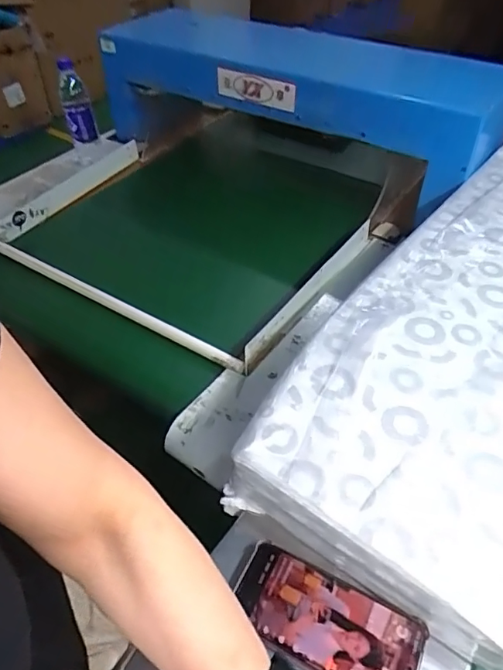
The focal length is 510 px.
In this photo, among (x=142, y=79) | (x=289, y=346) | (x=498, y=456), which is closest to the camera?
(x=498, y=456)

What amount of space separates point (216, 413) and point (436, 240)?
0.414m

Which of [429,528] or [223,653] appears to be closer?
[223,653]

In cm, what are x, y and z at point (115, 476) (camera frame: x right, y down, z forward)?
(-8.1, 8.5, 30.4)

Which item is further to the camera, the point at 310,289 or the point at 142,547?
the point at 310,289

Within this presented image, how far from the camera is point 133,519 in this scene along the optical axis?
0.297m

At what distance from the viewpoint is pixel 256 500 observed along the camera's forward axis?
507 mm

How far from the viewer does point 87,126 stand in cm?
115.7

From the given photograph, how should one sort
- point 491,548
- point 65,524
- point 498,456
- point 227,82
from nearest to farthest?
1. point 65,524
2. point 491,548
3. point 498,456
4. point 227,82

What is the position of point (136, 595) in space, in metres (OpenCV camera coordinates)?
(-0.066, 0.150, 0.293)

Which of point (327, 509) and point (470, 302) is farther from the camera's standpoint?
point (470, 302)

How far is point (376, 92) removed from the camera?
0.913m

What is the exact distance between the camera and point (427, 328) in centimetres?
61.6

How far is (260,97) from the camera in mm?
1019

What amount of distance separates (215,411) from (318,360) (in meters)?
0.184

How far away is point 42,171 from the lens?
1.166m

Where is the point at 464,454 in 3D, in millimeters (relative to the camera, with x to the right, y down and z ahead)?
(210, 118, 501)

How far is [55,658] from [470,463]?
38.9 cm

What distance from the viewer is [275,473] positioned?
0.474 metres

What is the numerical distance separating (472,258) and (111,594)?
645 millimetres

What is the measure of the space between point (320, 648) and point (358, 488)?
0.443 ft

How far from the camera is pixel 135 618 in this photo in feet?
0.970

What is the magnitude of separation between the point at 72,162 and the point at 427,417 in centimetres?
100.7
